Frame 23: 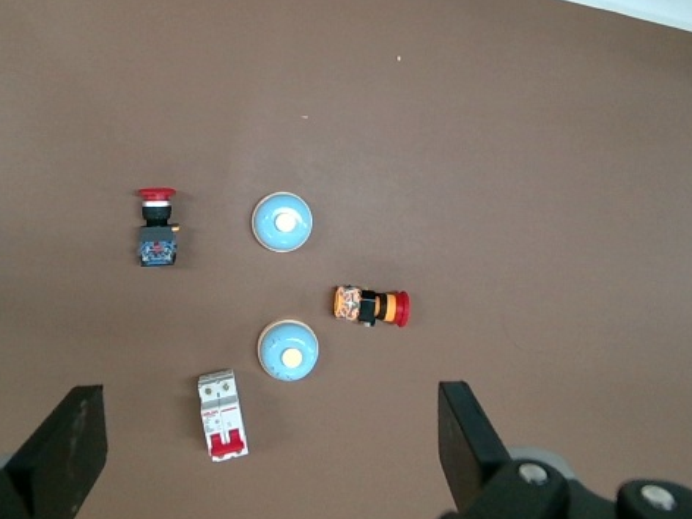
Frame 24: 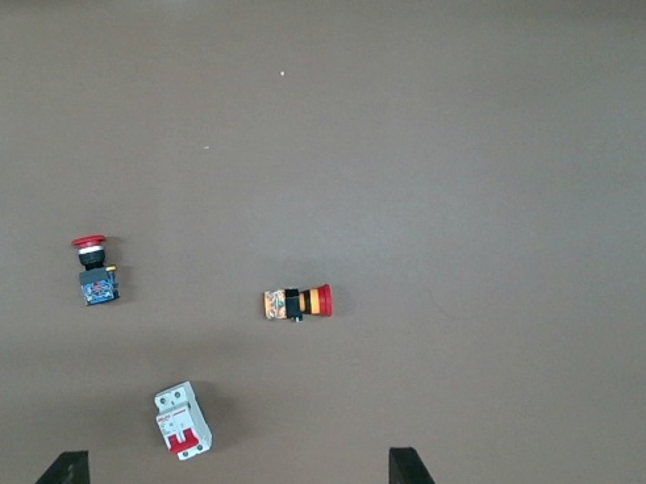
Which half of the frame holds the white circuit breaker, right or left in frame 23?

left

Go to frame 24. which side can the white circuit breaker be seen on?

left

